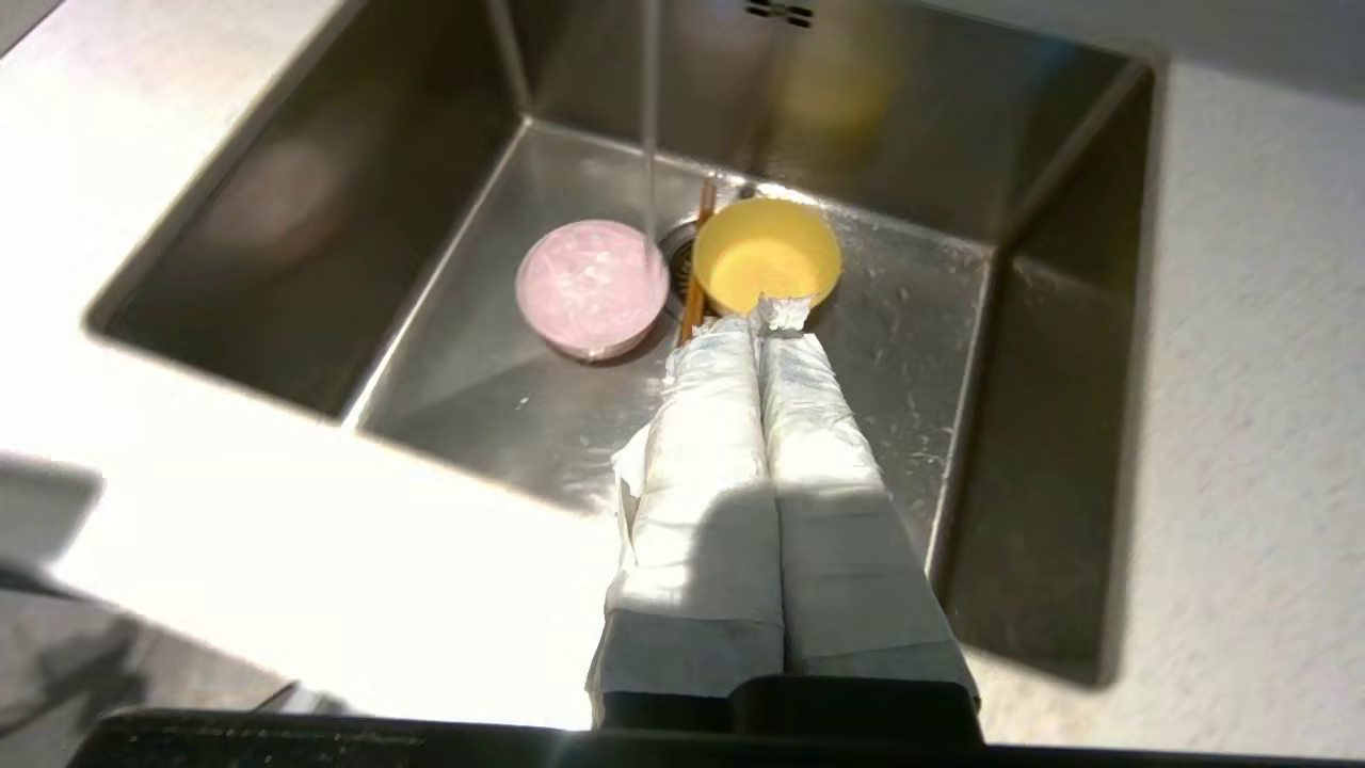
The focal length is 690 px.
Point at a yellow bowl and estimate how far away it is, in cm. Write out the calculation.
Position in the image: (765, 252)
Opposite edges: (693, 261), (838, 246)
Size in the image = √((838 - 693)² + (261 - 246)²) = 146 px
Actual size ≈ 12.6 cm
Distance from the camera = focal length × actual size / size in the image = 690 × 12.6 / 146 = 59.5 cm
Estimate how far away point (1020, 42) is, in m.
0.460
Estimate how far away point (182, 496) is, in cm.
31.0
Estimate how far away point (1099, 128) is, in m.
0.482
